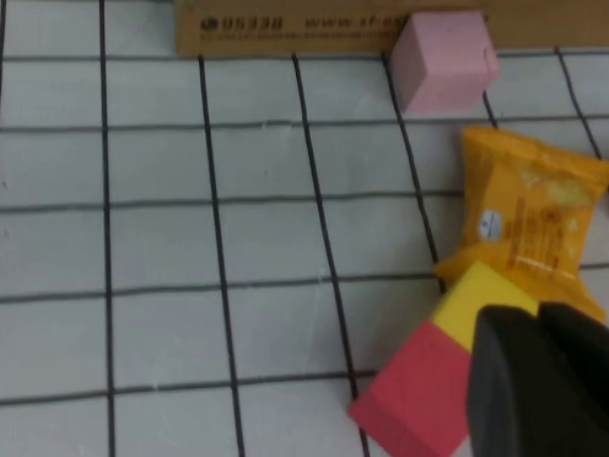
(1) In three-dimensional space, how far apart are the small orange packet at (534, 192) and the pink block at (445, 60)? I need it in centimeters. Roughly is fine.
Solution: around 8 cm
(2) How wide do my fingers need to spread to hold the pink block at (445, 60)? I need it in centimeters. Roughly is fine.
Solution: around 5 cm
